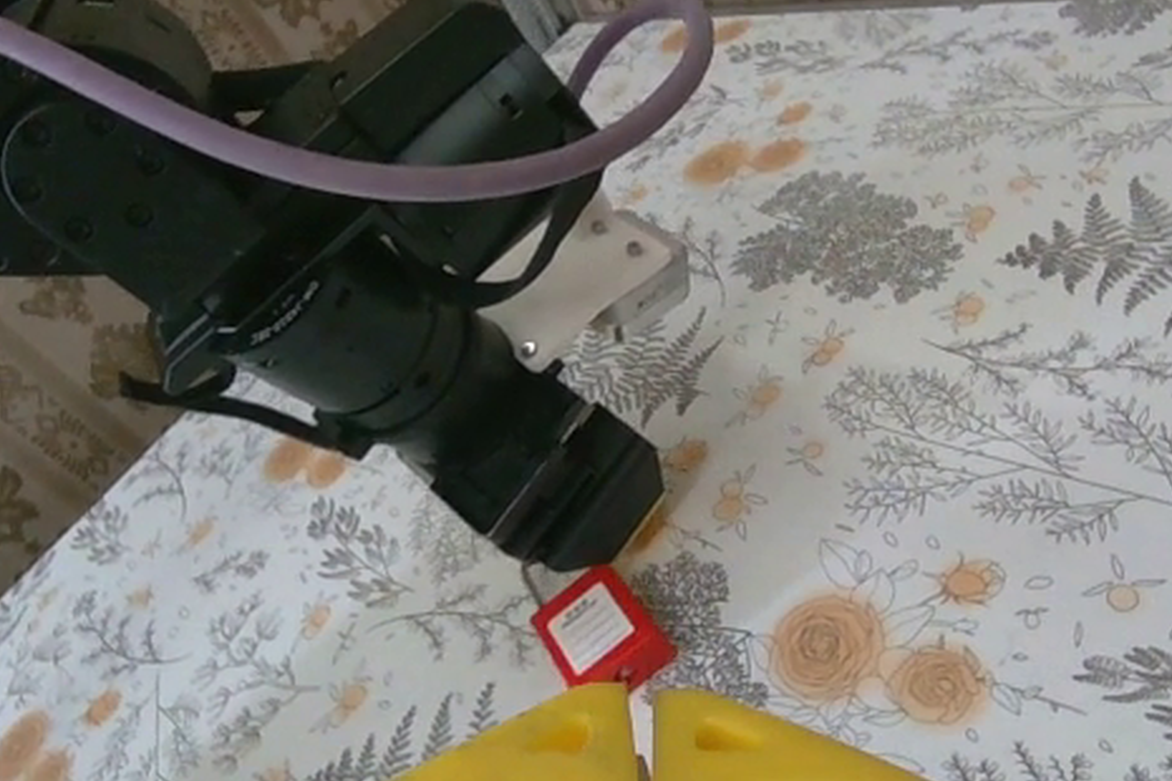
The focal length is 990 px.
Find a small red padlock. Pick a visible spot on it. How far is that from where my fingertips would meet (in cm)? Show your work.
Where the fingertips would meet: at (642, 736), depth ≈ 9.3 cm
Small red padlock: at (603, 638), depth ≈ 36.5 cm
Forward = object depth - fingertip depth = 36.5 - 9.3 = 27.2 cm
Right of the fingertips ≈ -1.1 cm
Down from the fingertips ≈ 6.7 cm
Distance = √(forward² + right² + down²) = √(27.2² + (-1.1)² + 6.7²) = 28.0 cm
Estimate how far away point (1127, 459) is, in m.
0.34
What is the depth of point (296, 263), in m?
0.26
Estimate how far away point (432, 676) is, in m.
0.42
